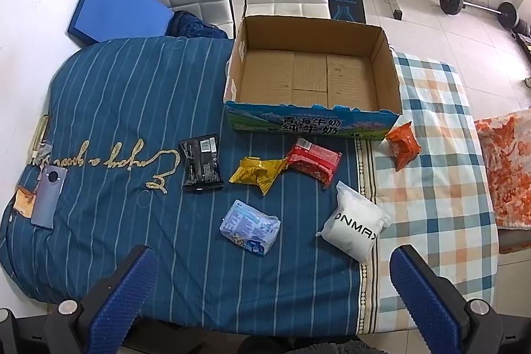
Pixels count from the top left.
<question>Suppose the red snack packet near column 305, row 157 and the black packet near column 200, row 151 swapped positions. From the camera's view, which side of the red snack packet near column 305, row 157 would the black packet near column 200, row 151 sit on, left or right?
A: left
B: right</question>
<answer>B: right</answer>
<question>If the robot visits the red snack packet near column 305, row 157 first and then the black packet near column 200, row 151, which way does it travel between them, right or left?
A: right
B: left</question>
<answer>B: left</answer>
